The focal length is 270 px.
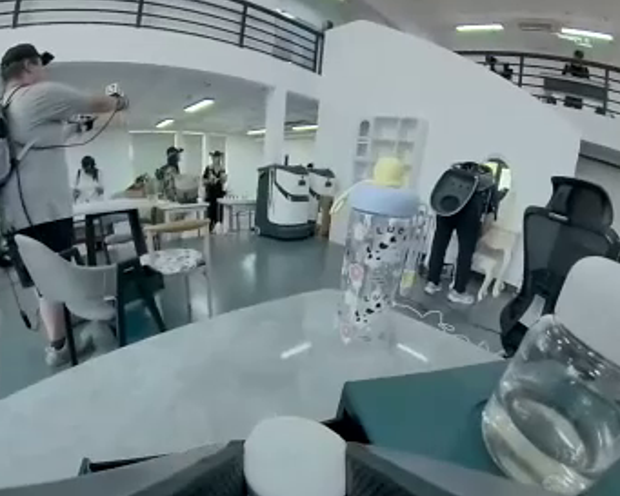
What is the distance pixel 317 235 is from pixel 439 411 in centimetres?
437.9

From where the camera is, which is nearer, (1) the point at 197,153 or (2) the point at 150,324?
(2) the point at 150,324

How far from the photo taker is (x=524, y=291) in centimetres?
115.9

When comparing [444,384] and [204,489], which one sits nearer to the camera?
[204,489]

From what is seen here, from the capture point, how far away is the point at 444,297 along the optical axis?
2.616 m

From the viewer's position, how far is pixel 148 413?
0.218m

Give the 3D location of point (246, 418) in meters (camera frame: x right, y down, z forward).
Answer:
(-0.063, 0.167, 0.230)

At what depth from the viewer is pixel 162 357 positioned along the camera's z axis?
0.309 metres

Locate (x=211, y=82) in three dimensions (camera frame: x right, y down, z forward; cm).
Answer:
(-138.3, -248.1, 375.7)

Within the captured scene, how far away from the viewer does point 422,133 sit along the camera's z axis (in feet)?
11.596

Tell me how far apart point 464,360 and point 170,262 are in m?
1.549

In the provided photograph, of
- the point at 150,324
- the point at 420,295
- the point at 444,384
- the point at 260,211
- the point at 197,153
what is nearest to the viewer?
the point at 444,384

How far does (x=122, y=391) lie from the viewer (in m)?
0.239

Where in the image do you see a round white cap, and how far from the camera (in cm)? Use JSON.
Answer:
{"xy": [295, 473], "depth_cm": 8.2}

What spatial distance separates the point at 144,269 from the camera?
1053 millimetres

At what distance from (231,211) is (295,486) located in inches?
179.88

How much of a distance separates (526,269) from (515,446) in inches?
56.81

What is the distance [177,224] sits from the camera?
1.423 meters
